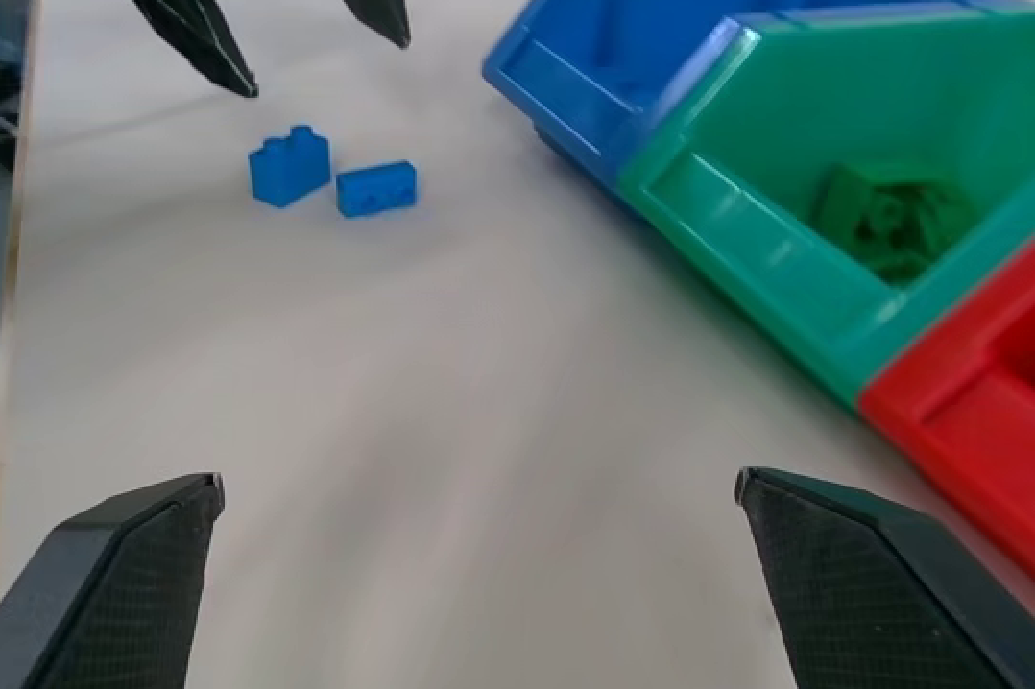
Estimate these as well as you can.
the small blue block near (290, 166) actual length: 34 mm
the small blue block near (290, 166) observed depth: 291 mm
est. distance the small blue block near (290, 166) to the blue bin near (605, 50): 159 mm
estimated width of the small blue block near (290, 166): 24 mm
